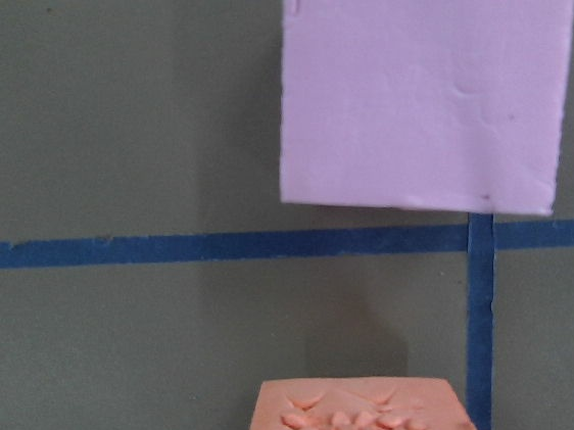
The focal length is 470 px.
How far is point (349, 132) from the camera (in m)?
0.10
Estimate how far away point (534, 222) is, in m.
0.17
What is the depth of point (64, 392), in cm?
17.5
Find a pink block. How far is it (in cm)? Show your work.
Position in the image: (423, 104)
Opposite edges: (283, 100), (563, 107)
Apparent size = sqrt((563 - 283)**2 + (107 - 100)**2) = 280 px
Real size ~ 6.1 cm
Distance from the camera = focal length * real size / apparent size = 470 * 6.1 / 280 = 10.2 cm
